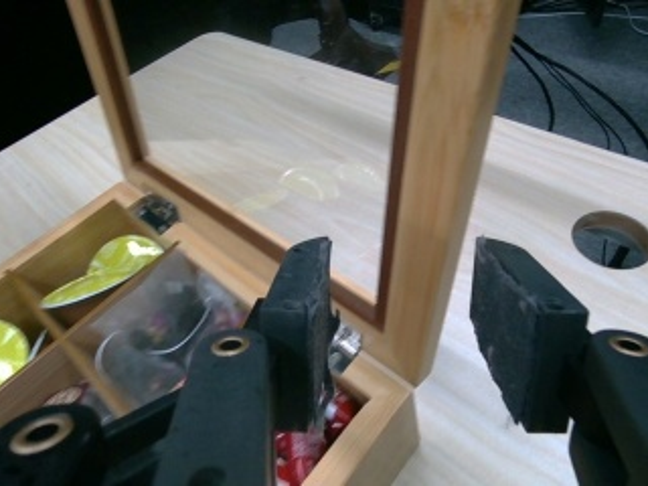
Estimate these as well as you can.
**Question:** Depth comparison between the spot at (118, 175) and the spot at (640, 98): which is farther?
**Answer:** the spot at (640, 98)

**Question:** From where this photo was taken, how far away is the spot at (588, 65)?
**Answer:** roughly 55.0 in

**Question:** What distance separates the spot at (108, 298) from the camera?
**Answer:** roughly 9.1 in

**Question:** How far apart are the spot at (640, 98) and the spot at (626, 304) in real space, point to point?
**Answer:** roughly 53.6 in

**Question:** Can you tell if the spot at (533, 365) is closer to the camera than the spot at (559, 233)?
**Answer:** yes

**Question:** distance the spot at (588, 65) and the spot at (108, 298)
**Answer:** roughly 65.2 in

